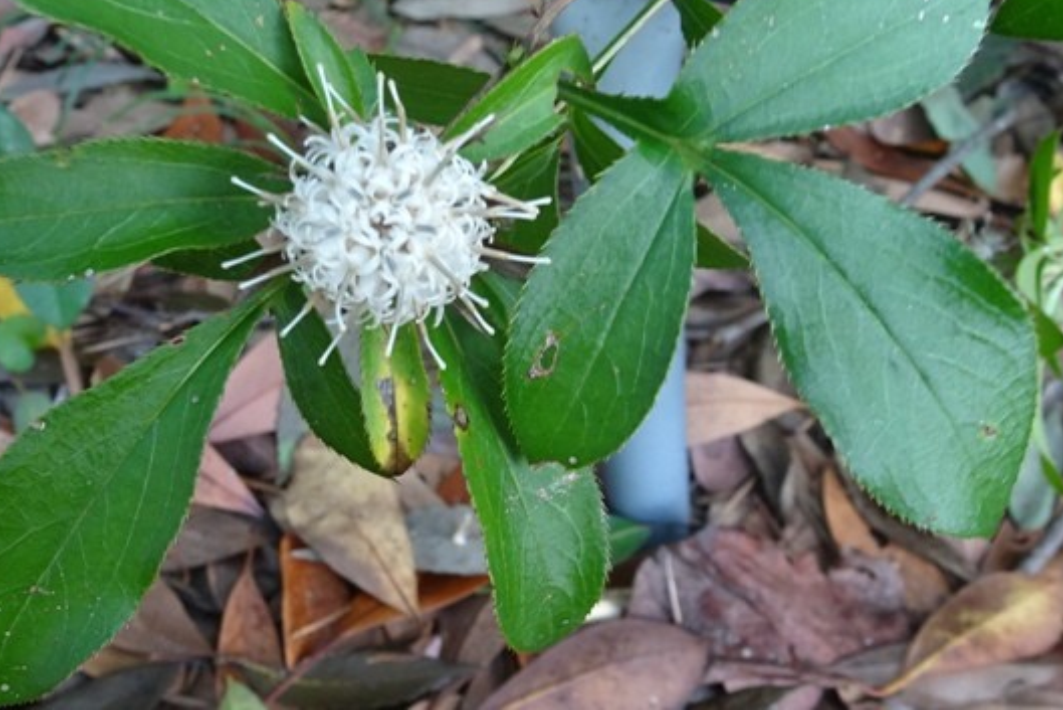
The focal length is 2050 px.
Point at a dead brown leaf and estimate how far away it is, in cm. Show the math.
Pixel: (770, 600)
Endpoints: (635, 580), (907, 622)
Apparent size = sqrt((907 - 635)^2 + (622 - 580)^2) = 275 px
True size: about 6.9 cm
Depth = focal length * true size / apparent size = 2050 * 6.9 / 275 = 51.4 cm
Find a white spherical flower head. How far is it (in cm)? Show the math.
Pixel: (388, 222)
Endpoints: (236, 182), (533, 262)
Apparent size = sqrt((533 - 236)^2 + (262 - 182)^2) = 308 px
True size: about 4.9 cm
Depth = focal length * true size / apparent size = 2050 * 4.9 / 308 = 32.6 cm
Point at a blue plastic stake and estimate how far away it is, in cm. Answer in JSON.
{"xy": [664, 429], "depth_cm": 49.7}
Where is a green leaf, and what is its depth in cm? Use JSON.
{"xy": [75, 517], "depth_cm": 34.1}
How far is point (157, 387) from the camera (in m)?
0.346
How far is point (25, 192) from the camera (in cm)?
32.9
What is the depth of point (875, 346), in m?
0.325
